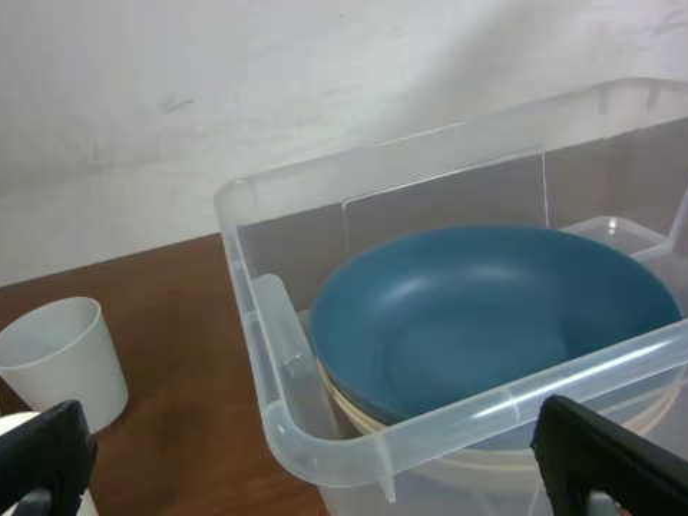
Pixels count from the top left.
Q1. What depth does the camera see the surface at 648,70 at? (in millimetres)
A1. 652

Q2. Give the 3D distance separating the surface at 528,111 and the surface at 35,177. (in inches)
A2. 20.9

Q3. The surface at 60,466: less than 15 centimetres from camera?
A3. yes

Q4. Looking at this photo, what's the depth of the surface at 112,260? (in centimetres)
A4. 58.6

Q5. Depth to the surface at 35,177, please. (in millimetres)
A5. 524

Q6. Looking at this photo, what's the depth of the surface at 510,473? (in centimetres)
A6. 18.1

